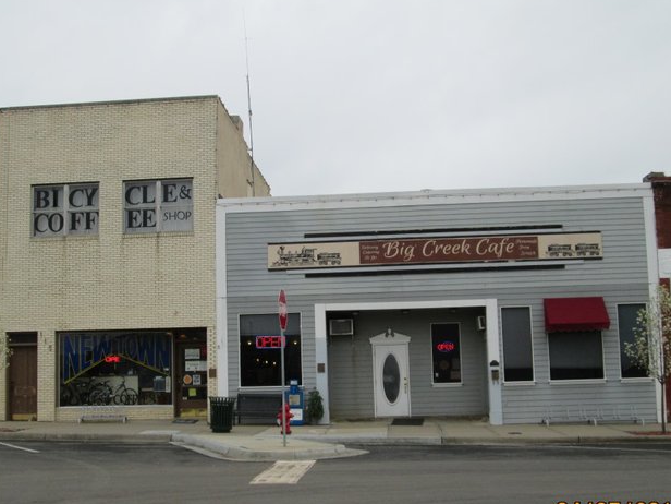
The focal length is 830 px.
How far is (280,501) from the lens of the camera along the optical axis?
416 inches

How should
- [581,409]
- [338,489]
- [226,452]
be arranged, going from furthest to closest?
[581,409], [226,452], [338,489]

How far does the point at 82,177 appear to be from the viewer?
23.5 meters

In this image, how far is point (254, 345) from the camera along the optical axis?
2212 cm

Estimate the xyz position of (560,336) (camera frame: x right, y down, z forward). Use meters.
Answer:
(5.82, 2.19, 21.69)

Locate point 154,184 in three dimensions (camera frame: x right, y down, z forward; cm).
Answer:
(-512, -189, 2341)

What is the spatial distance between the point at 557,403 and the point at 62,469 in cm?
1280

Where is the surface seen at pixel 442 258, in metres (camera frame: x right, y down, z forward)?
(2.84, 0.16, 22.15)

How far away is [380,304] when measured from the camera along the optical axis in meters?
22.0

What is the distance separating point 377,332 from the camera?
23137mm

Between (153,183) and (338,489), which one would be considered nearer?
(338,489)

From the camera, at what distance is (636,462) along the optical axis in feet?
46.7

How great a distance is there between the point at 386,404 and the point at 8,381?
10.7m

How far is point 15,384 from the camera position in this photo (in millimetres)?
23257

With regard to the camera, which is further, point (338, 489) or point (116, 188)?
point (116, 188)

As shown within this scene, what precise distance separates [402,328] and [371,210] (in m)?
3.44

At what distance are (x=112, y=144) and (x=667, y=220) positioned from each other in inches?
598

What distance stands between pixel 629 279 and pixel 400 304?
5967mm

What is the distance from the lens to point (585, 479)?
1208 cm

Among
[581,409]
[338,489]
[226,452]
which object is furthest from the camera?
[581,409]

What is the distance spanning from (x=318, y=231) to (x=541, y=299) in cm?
614

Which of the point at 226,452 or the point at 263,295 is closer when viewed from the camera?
the point at 226,452

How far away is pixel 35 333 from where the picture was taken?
23.1 m
